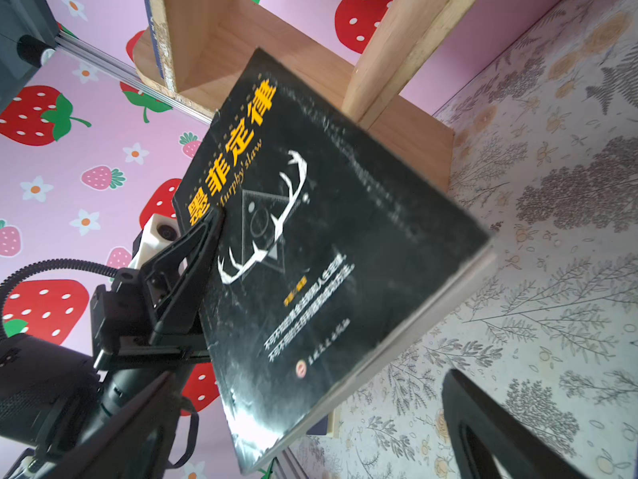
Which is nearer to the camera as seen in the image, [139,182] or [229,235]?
[229,235]

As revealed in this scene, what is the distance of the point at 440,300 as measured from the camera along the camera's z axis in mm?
89

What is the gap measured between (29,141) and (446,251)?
3.287 ft

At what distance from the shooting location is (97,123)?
2.400 ft

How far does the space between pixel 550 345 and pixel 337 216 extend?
0.253m

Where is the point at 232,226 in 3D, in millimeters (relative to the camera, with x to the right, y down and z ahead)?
(-58, -8, 177)

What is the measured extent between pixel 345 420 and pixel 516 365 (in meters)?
0.321

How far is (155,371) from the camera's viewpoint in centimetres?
18.5

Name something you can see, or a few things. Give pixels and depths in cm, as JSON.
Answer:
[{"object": "glossy cover", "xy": [327, 248], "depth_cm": 12.1}]

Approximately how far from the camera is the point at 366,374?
10.4cm

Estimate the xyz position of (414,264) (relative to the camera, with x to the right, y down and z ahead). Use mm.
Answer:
(33, 8, 94)

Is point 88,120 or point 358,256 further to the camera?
point 88,120

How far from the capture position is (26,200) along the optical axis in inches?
24.98

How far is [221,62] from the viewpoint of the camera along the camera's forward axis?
1.160 feet

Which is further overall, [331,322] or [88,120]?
[88,120]

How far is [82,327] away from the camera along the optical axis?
0.623 meters

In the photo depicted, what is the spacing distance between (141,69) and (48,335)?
24.90 inches

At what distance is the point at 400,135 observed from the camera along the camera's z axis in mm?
449
